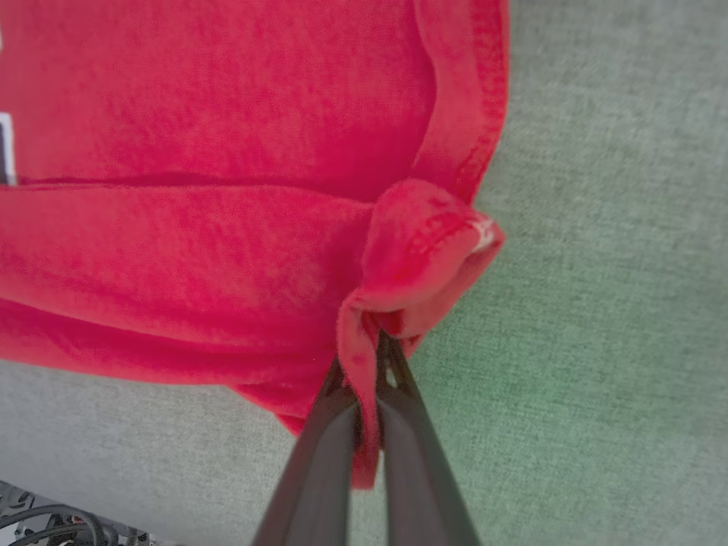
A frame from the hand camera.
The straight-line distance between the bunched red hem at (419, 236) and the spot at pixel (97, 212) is 0.090 m.
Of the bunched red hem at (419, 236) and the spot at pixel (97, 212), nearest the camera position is the bunched red hem at (419, 236).
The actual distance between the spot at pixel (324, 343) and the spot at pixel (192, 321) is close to 0.039 m.
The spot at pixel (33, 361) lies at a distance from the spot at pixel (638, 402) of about 0.186 m.
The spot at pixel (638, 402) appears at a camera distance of 0.096 m.
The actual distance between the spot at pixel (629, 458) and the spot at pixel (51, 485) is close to 0.224 m.
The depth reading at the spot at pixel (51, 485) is 0.153 m.
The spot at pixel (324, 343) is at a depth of 0.103 m.
